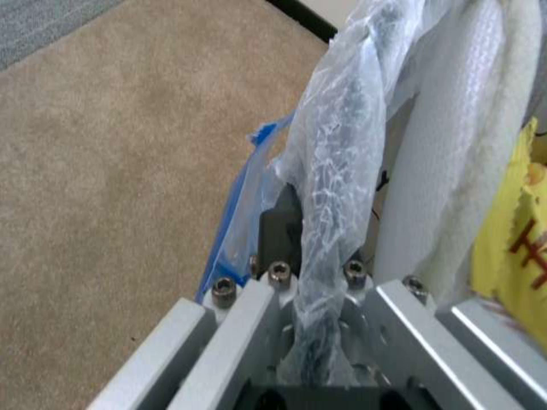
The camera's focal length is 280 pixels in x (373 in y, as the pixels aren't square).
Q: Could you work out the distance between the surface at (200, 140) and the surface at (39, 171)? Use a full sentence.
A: Going straight from the surface at (200, 140) to the surface at (39, 171) covers 25.7 cm.
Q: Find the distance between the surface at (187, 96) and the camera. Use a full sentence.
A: In camera coordinates, the surface at (187, 96) has a depth of 59.5 cm.
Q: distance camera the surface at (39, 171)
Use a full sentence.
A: Seen from the camera, the surface at (39, 171) lies at a depth of 41.9 cm.
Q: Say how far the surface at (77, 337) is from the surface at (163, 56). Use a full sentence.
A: A string stretched from the surface at (77, 337) to the surface at (163, 56) would measure 47.0 cm.
